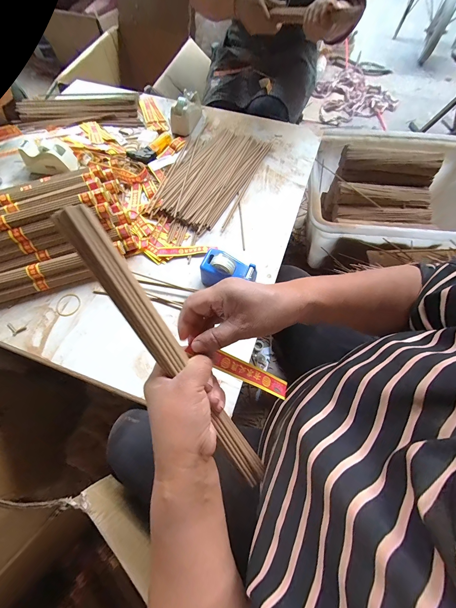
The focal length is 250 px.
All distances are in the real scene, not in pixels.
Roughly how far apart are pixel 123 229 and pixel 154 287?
0.132 m

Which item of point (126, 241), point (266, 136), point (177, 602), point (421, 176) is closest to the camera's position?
point (177, 602)

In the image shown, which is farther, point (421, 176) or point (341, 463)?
point (421, 176)

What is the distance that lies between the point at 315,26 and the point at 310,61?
1.011 feet

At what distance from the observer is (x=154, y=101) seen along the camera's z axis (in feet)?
2.471

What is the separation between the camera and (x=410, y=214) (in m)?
0.846

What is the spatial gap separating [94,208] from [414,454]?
54.2 cm

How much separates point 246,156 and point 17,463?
951mm

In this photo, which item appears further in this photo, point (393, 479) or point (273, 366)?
point (273, 366)

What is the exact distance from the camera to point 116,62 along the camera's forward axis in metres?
1.043

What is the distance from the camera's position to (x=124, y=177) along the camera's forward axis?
594mm

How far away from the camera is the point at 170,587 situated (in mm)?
183

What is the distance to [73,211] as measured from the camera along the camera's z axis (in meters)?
0.192

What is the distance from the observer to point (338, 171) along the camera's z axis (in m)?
0.881

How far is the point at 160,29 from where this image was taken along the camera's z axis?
3.161 ft

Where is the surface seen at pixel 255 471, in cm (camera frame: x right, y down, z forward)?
(3.0, 18.1, 27.0)

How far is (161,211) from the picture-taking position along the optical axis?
55.0cm

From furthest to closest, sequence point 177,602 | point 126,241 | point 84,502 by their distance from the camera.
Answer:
1. point 126,241
2. point 84,502
3. point 177,602

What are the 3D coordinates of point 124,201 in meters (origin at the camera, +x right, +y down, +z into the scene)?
(-0.238, -0.235, 0.578)

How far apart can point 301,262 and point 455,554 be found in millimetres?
938

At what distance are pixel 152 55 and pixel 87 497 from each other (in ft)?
4.823

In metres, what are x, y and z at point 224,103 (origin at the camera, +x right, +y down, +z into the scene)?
(-0.011, -0.592, 0.741)

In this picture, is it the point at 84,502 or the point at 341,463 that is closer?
the point at 341,463
